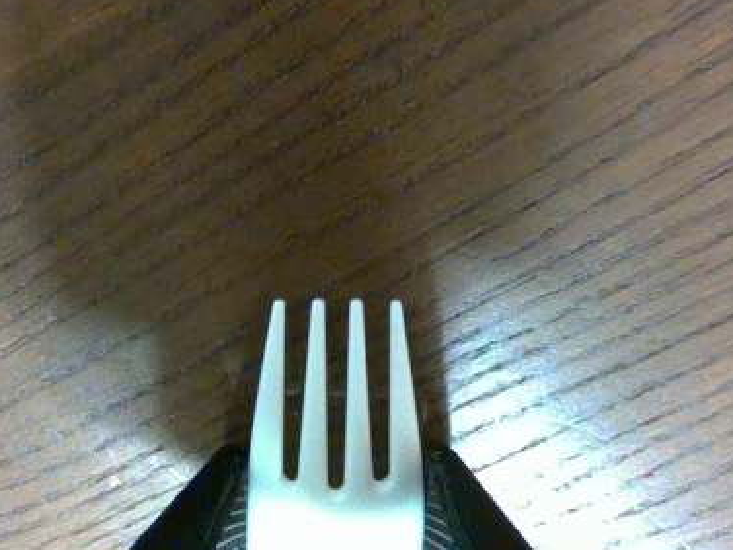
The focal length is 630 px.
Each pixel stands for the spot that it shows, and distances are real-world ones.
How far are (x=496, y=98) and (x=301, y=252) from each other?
0.031 meters

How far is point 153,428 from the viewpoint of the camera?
0.305ft

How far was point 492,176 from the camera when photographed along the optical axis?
7.9 centimetres

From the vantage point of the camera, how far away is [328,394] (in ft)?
0.285

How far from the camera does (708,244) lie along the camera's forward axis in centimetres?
8.4

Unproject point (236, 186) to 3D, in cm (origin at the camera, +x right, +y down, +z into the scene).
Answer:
(-1.6, -1.1, 7.8)

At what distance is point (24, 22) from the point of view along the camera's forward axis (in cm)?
7.0

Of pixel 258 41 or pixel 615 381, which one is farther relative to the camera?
pixel 615 381

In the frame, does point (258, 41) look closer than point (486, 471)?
Yes

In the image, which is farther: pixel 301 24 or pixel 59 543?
pixel 59 543

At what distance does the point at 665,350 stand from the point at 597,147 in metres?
0.032

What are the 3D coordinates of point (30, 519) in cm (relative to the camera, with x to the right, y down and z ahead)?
(-5.5, 4.0, 10.0)

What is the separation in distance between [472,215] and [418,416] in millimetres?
31

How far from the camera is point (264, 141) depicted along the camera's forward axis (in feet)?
0.250

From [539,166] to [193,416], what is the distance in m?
0.059

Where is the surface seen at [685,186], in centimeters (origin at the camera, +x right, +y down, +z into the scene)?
(4.0, -1.1, 8.1)

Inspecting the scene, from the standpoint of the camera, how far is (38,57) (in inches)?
2.80

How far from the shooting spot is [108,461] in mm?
95

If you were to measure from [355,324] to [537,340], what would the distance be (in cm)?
2.5

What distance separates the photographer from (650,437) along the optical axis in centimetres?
9.6

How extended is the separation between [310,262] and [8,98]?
0.137 feet
